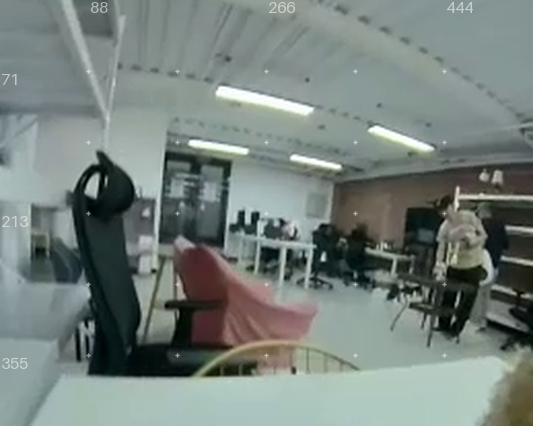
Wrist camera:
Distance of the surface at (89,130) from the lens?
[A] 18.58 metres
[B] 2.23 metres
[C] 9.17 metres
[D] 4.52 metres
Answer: [D]
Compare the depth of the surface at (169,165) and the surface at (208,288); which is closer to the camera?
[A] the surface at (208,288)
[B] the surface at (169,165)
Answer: [A]
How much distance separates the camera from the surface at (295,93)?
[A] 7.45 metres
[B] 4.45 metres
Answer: [B]
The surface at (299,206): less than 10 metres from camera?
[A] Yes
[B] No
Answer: [A]
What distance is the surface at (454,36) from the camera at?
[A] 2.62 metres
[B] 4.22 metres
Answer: [A]
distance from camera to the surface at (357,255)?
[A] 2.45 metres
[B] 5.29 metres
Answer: [B]
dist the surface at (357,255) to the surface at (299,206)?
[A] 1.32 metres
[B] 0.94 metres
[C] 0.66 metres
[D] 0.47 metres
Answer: [A]
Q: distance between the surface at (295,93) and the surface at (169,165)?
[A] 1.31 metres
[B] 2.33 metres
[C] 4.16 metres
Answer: [B]
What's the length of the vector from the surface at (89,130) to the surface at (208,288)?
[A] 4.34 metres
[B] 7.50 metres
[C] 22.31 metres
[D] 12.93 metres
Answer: [A]
